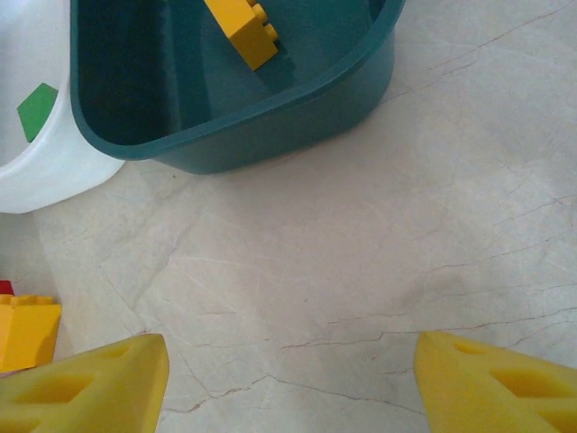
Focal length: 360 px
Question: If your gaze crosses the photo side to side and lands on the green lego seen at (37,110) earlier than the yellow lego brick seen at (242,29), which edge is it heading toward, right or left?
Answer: Right

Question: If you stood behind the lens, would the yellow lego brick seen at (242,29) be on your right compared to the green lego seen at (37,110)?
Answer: Yes

